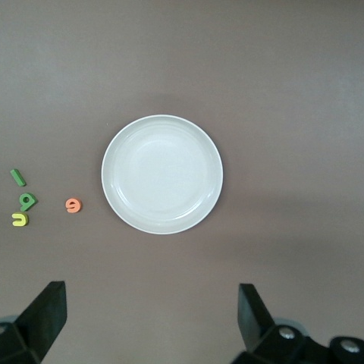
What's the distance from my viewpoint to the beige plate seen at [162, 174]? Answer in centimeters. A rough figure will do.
~50 centimeters.

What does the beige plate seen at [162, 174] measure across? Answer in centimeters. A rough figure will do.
~20 centimeters.

